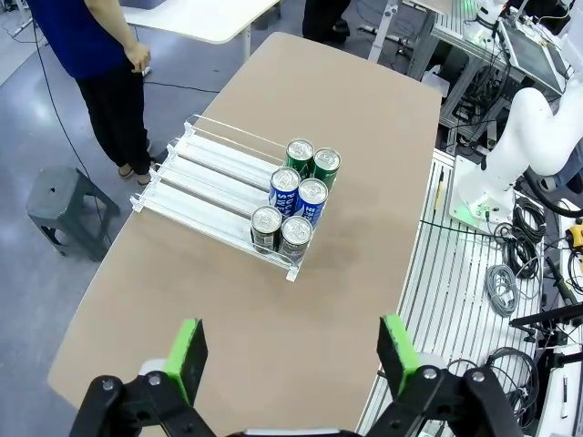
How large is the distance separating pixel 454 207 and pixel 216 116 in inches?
28.36

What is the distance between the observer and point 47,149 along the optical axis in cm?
169.7

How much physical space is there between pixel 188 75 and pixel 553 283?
2398 mm

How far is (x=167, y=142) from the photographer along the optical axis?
182.9 cm

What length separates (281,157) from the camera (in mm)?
753

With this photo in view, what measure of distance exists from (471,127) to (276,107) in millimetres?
1693

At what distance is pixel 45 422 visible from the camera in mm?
1043

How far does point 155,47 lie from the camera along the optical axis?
7.218 feet

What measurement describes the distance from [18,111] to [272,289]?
2.61 metres

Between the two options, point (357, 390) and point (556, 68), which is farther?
point (556, 68)

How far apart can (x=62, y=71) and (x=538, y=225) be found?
320.4 cm

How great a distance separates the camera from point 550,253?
89.1 cm

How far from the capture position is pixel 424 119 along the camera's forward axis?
0.87m

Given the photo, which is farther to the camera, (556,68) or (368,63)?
(556,68)

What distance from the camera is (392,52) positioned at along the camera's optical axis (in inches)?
94.57

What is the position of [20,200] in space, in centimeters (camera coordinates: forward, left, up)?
(152.4, 168.8, 12.7)

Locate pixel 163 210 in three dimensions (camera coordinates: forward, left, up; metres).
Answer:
(0.660, 0.275, 0.022)

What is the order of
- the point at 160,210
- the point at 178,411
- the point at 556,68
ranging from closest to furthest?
the point at 178,411, the point at 160,210, the point at 556,68

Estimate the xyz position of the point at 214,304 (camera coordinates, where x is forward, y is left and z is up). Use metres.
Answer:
(0.601, 0.150, -0.159)

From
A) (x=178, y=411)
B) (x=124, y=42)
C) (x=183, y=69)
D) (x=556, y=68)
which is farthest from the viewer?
(x=183, y=69)

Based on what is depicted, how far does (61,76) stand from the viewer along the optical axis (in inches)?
77.92

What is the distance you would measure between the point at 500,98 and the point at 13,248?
3000 mm

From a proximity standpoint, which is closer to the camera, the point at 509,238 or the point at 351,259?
the point at 351,259
